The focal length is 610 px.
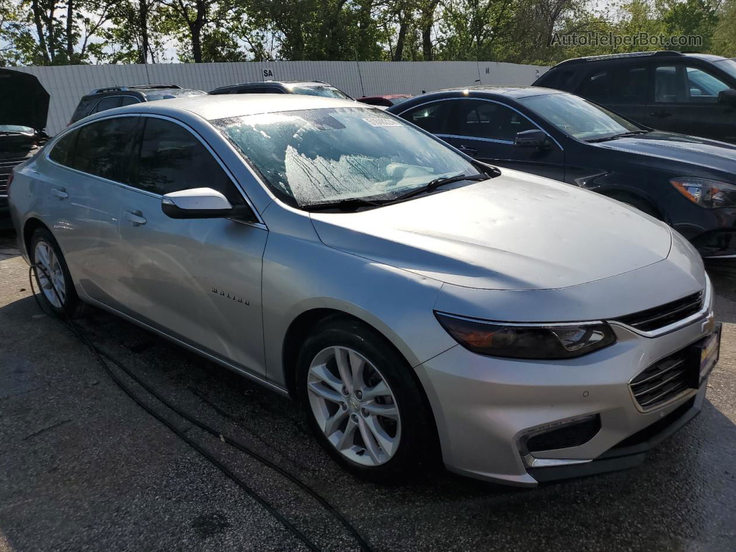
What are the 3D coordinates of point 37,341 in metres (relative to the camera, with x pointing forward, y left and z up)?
(4.18, 2.29, -0.45)

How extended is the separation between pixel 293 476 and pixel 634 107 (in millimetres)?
6672

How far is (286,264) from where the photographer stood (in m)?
2.56

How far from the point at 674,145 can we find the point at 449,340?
400 cm

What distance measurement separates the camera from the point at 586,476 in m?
2.09

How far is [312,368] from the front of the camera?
8.41ft

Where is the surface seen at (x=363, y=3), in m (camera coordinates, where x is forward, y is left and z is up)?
(31.20, 0.21, 14.05)

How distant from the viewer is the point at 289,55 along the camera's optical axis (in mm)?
30326

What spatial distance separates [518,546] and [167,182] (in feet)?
8.11

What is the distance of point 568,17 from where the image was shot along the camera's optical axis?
42906 millimetres

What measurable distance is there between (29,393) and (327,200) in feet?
7.02

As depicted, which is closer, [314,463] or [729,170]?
[314,463]

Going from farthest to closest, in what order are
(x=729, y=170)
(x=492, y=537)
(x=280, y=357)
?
1. (x=729, y=170)
2. (x=280, y=357)
3. (x=492, y=537)

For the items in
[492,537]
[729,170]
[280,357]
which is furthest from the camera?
[729,170]

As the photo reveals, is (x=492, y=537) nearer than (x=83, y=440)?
Yes

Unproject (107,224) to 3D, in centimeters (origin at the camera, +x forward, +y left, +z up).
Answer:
(356, 153, 31)

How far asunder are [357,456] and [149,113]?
91.5 inches

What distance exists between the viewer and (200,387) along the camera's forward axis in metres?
3.45

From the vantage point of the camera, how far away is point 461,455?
2166mm

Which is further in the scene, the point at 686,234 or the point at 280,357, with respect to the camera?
the point at 686,234

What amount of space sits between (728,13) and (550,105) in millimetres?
45516

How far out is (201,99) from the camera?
3.50 meters

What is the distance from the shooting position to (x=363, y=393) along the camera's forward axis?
241 cm
